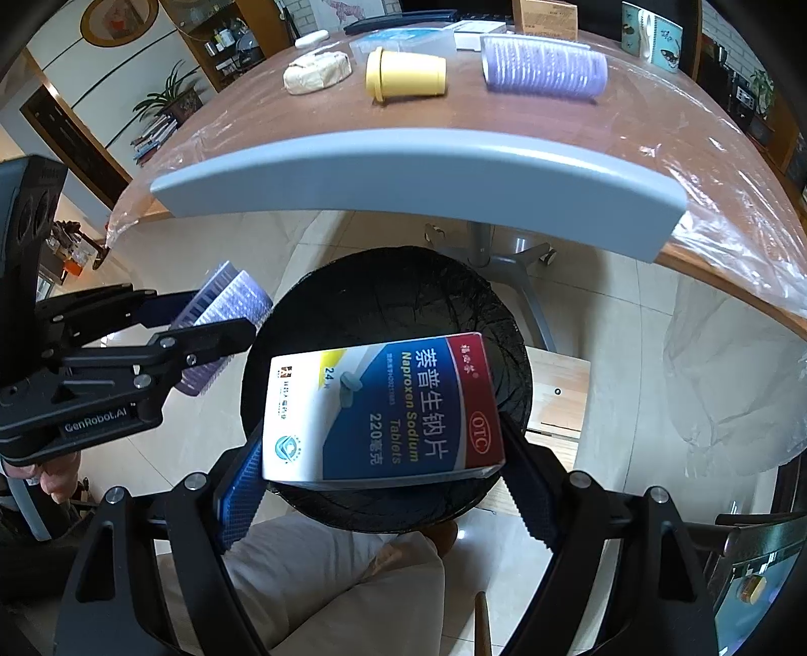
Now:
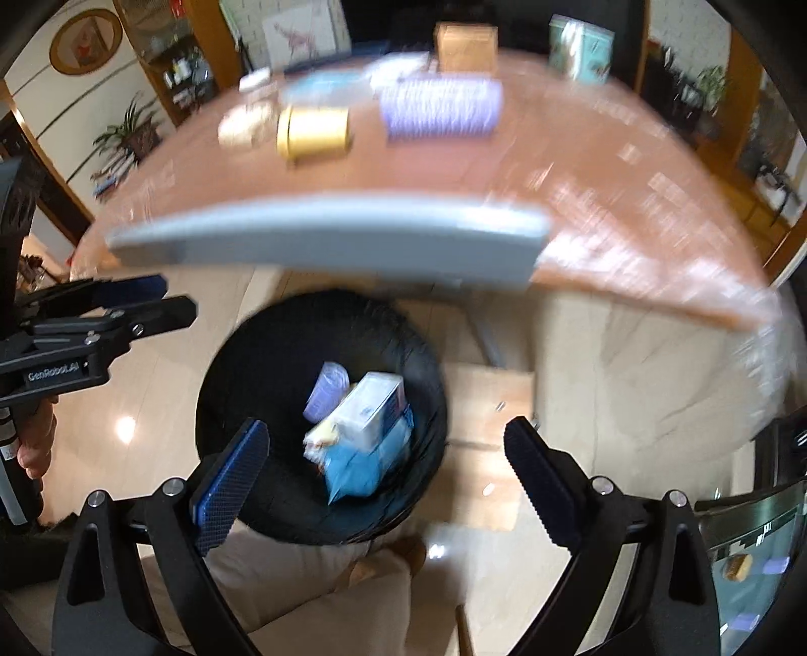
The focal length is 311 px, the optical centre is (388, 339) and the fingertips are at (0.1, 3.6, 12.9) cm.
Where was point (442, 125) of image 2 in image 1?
[550, 79]
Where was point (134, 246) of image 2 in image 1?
[189, 183]
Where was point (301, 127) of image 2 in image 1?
[395, 64]
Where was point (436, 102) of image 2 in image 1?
[544, 54]
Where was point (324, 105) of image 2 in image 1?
[408, 53]
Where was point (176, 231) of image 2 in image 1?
[244, 161]
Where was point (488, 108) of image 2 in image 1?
[598, 68]
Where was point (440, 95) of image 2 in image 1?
[549, 48]
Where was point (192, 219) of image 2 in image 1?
[263, 149]
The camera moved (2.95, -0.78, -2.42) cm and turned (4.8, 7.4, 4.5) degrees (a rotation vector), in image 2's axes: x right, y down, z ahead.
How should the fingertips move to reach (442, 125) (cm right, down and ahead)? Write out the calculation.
Match in image 1: (550, 79)
Lens distortion: too large to triangulate
Depth ≈ 15.5 cm
Right of the camera ≈ 3.3 cm
Down from the camera ≈ -13.1 cm
From the fingertips = (right, down, depth) − fingertips = (3.3, -13.1, 15.5) − (0.1, 3.6, 12.9) = (3.2, -16.7, 2.6) cm
Would the fingertips close on that exact spot? no
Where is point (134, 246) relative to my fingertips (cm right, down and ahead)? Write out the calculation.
Match in image 1: (189, 183)
Lens distortion: too large to triangulate
Depth ≈ 16.3 cm
Right of the camera ≈ -18.5 cm
Down from the camera ≈ -6.8 cm
From the fingertips = (right, down, depth) − fingertips = (-18.5, -6.8, 16.3) − (0.1, 3.6, 12.9) = (-18.6, -10.4, 3.4) cm
Would the fingertips close on that exact spot? no
